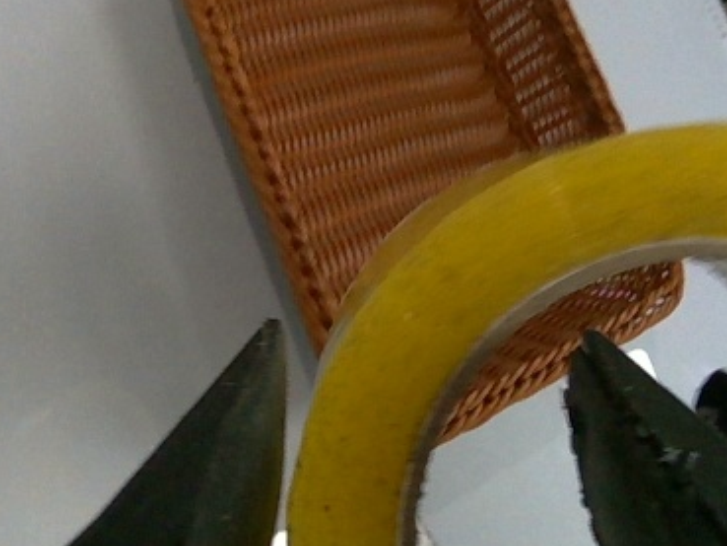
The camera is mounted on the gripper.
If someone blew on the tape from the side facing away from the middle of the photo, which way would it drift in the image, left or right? left
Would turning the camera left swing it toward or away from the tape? away from
